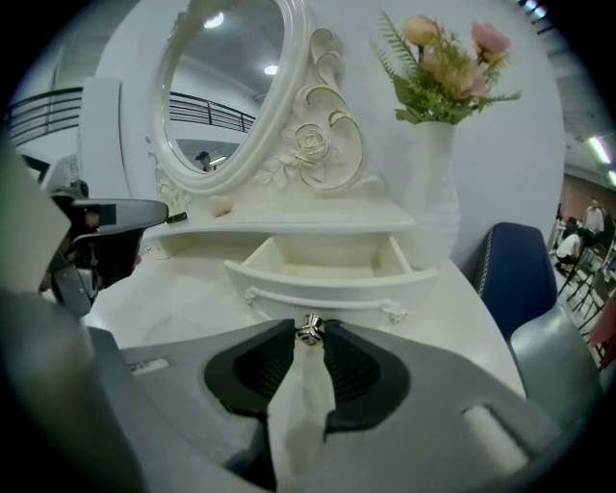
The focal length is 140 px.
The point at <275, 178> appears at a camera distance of 10 inches.
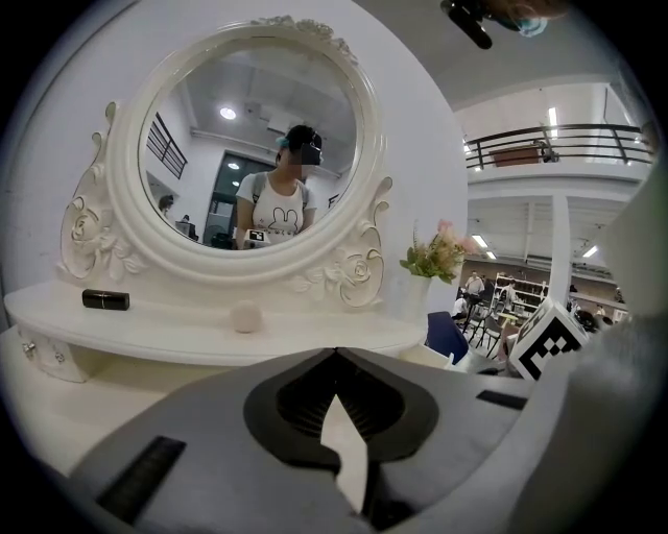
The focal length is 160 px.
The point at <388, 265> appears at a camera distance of 16 inches.
